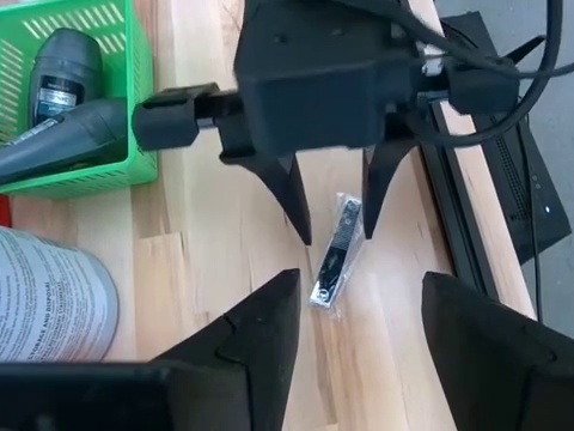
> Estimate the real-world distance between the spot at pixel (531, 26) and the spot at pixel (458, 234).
134cm
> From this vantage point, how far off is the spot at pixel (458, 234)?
25cm
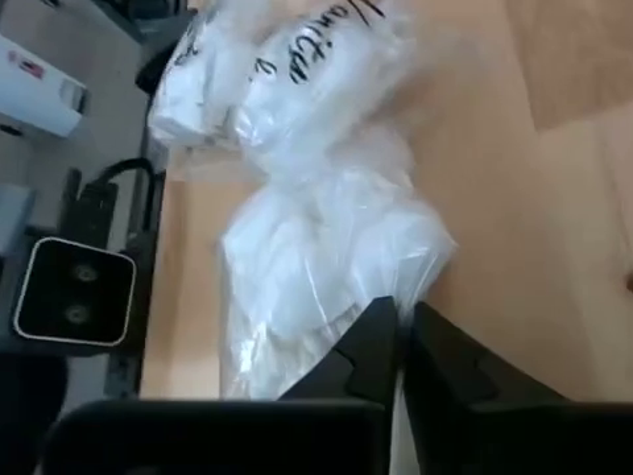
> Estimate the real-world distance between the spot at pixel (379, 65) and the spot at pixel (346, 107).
2cm
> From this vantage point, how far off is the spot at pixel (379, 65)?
14cm
